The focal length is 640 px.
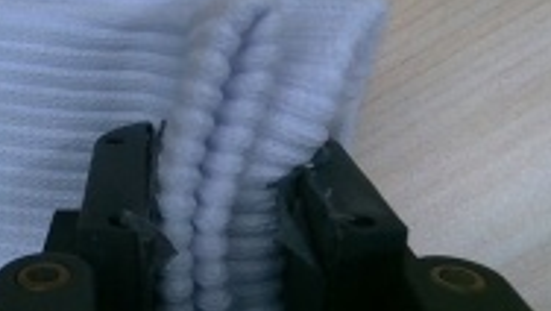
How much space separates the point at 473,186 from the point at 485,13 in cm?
3.3

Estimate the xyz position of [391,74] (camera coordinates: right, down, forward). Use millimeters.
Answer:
(22, -16, 129)

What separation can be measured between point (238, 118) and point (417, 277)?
0.03 m

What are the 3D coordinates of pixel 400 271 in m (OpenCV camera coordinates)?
(0.014, 0.014, 0.080)

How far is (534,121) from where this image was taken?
13.2 centimetres

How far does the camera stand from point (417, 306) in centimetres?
7.3

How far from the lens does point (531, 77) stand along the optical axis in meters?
0.13

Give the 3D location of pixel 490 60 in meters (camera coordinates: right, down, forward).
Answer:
(0.040, -0.018, 0.131)

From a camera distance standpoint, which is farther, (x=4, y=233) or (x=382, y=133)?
(x=382, y=133)

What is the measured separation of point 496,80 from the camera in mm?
131

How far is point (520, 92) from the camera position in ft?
0.43

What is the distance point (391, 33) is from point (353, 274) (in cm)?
6.3

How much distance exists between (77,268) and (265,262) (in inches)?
1.30

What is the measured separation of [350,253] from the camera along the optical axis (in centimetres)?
7.9

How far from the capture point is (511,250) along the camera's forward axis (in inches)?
5.25

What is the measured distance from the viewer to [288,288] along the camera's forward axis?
0.306 feet

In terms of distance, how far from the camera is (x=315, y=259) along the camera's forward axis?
0.279ft
